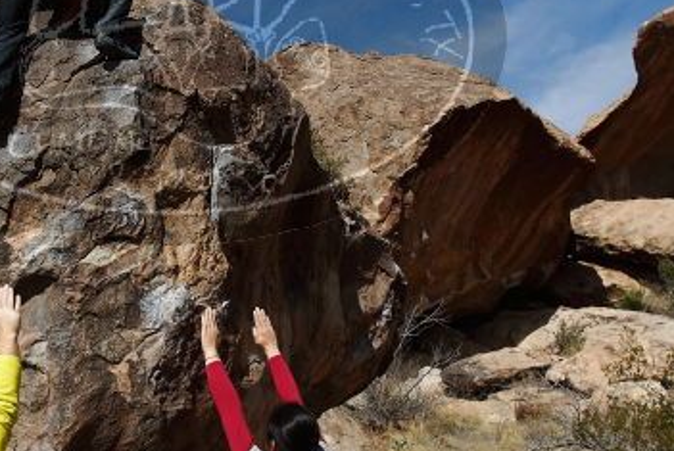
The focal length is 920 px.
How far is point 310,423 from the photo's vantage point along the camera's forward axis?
3158 mm

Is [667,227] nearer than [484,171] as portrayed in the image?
No

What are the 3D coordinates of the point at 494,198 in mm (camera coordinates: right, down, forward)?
(2623, -457, 16565)

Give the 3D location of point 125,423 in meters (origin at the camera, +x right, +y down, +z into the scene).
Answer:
(-1.13, 1.06, 4.80)

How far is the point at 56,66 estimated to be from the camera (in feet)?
17.0

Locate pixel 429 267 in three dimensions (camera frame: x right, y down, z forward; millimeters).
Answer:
(1474, 706, 15826)

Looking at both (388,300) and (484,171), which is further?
(484,171)

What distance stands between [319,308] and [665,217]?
14.8 meters

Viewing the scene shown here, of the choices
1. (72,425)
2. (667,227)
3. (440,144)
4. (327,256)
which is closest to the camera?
(72,425)

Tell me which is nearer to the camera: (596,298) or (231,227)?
(231,227)

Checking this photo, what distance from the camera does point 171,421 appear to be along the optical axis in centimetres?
497

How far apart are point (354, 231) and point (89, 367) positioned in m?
3.26

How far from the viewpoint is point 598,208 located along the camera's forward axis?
69.2 feet

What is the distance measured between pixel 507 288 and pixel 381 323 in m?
11.3

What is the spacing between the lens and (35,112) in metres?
5.06

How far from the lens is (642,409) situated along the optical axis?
24.1 feet

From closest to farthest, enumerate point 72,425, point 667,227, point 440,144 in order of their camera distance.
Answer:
point 72,425 → point 440,144 → point 667,227

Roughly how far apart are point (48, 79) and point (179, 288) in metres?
1.44

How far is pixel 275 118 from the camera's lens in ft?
19.8

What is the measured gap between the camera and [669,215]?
20006 mm

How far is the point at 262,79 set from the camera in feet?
19.7

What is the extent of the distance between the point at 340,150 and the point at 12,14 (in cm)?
858

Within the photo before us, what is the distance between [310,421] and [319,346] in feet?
11.9
